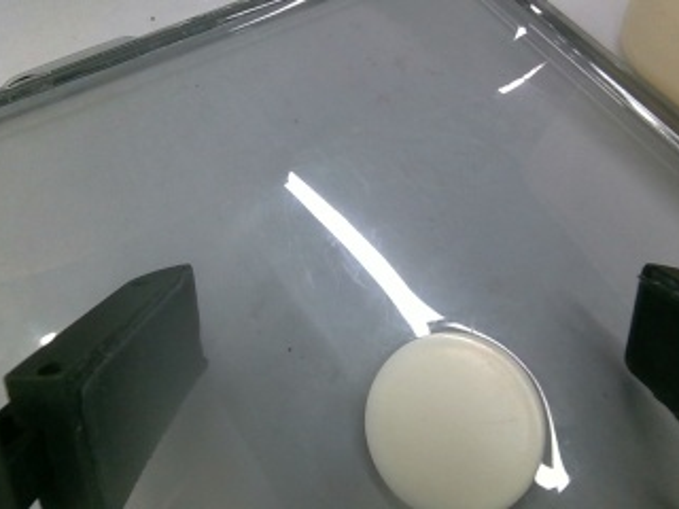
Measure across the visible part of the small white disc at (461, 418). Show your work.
Physical size ≈ 3.5 cm
Edges: (366, 418), (546, 418)
Size in the image = 546 - 366 = 180 px
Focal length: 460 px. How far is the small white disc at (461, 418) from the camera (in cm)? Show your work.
Depth = focal length · physical size / size in the image = 460 · 3.5 / 180 = 8.9 cm
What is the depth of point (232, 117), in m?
0.139
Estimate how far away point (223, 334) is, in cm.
10.7
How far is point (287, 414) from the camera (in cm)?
9.8
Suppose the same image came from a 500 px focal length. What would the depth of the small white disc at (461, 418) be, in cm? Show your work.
Depth = focal length · physical size / size in the image = 500 · 3.5 / 180 = 9.7 cm
